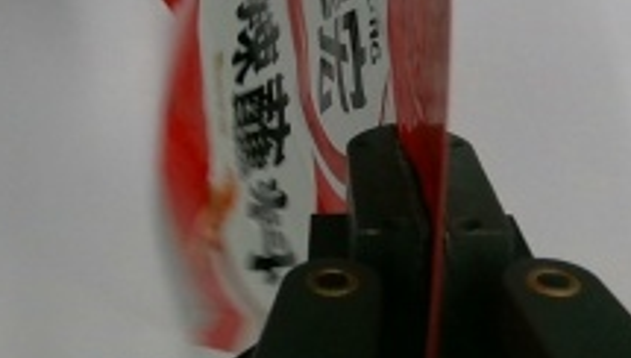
[INFO] which farther the point at <620, 74> or the point at <133, 227>: point at <620, 74>
[INFO] depth of the point at <556, 245> (cm): 27.6
[INFO] camera-to-point at <297, 24> distance (cm): 16.3
[INFO] measured depth of the point at <391, 39> (cm): 10.4
[INFO] viewer distance to the point at <341, 83> (cm): 13.7
[INFO] sensor-to-point at <283, 318> distance (cm): 6.7
[INFO] real distance the point at <133, 227> to the point at <283, 318> (cm): 20.1
[INFO] straight-line distance the point at <556, 245> to the point at <391, 39> (cm): 20.3
